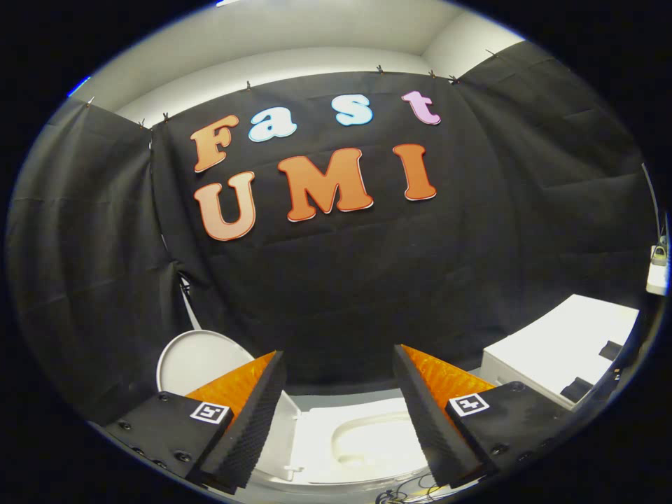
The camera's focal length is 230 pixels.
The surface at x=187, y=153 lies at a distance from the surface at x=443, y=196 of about 1348 mm.
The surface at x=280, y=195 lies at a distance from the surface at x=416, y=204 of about 630 mm.
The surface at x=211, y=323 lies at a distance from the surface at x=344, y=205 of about 1070 mm.
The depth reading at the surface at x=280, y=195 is 992 mm.
